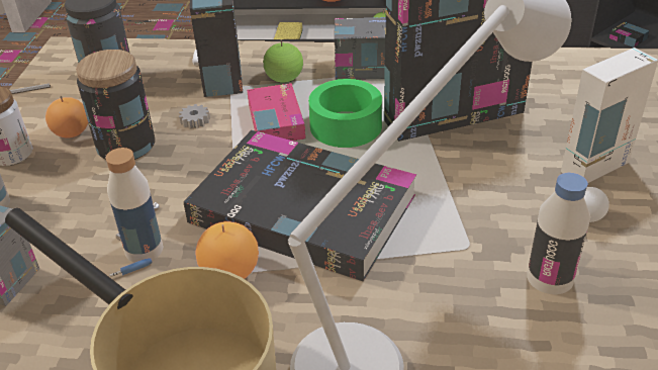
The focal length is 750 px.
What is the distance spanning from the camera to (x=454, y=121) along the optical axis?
107.9 centimetres

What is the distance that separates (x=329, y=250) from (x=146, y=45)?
2.107 feet

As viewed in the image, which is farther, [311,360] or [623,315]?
[623,315]

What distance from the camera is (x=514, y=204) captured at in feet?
3.153

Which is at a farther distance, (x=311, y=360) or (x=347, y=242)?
(x=347, y=242)

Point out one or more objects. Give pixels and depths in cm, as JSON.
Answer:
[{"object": "box", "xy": [608, 113], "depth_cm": 92.2}, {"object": "jar", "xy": [1, 125], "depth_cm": 100.8}, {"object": "book", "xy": [291, 188], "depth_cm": 94.2}]

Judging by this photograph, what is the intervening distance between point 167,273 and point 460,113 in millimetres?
511

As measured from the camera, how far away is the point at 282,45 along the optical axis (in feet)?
3.841

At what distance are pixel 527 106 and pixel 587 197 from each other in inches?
10.13

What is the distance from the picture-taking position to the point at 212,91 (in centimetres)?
116.9

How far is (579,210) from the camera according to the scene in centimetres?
77.7

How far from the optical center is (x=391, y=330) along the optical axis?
31.95 inches

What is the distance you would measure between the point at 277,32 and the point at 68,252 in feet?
4.637

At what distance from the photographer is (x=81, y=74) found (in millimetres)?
974

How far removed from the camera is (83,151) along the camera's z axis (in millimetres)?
1078

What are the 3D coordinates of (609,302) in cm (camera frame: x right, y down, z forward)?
(30.8, 12.9, 83.3)

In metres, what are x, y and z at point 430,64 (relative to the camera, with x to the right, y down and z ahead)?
(0.134, -0.161, 1.002)
